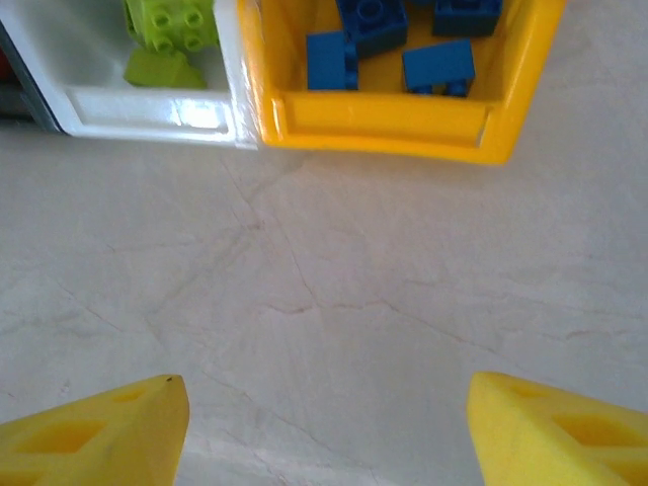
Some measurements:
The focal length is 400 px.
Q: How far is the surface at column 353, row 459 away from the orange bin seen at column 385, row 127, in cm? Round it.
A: Around 17 cm, point to point.
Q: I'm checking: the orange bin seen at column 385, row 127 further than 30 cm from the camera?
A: no
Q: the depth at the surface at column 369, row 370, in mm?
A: The depth is 210 mm.
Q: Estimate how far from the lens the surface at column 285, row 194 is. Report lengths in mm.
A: It's about 230 mm away.
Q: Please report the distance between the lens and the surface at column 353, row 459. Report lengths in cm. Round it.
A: Around 21 cm.
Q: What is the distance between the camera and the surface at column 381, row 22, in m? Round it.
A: Estimated at 0.21 m.
